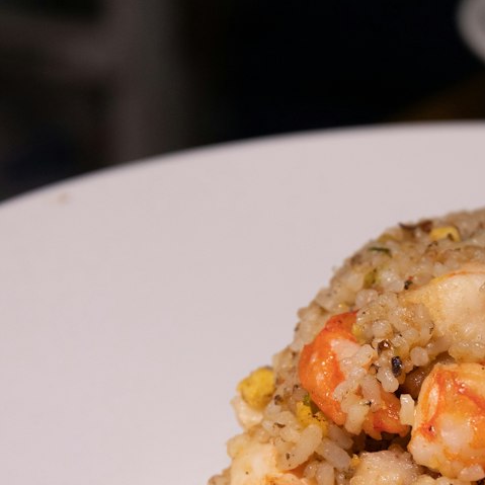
[request] depth from camera for the orange shrimp at (339,372)
Answer in metres.
[reply] 0.487 meters
[request] depth of the shrimp at (482,414)
Answer in metres.
[reply] 0.470 meters
